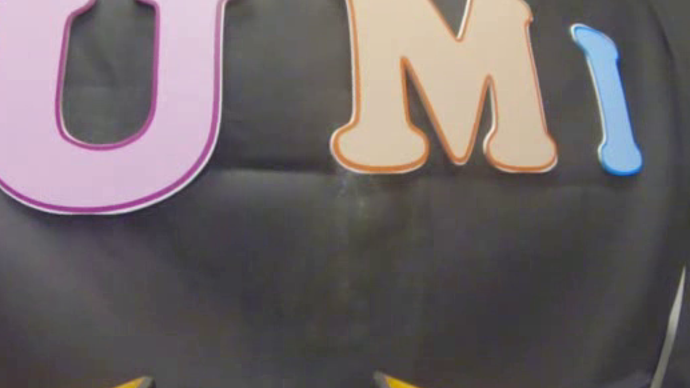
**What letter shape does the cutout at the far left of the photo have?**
A letter U

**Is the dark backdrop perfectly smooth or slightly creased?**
Slightly creased

**the depth at pixel 208,248?**
Approximately 40.2 centimetres.

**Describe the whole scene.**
Large, colorful letter cutouts are set against a dark, slightly creased backdrop: a pink one with a purple edge, a tan one with an orange edge, and a smaller blue one. The tops of some letters are cut off by the frame. Two yellow-orange and dark tips, likely the gripper's, poke in at the bottom edge.

**Estimate the distance from the camera to the black cloth wall located at 276,304.**
Approximately 42.4 centimetres.

